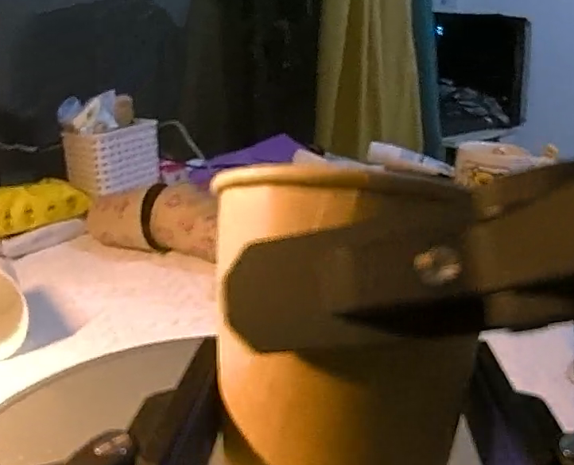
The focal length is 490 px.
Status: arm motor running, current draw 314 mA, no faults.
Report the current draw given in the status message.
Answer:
The current draw is 314 mA.
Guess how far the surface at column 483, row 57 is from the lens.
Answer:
72.5 in
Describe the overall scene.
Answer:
A dark gripper holds a pale cup close to the camera, above a light-coloured surface. Behind it are a white woven basket filled with small items, a rolled patterned bundle with a black band, and something bright yellow. Curtains and a dark rectangular opening or screen are in the background.
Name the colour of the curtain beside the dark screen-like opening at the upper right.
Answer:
Yellowish green, with a teal edge
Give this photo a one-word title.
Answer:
Grasp
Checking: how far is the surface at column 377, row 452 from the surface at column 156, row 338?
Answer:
11.5 in
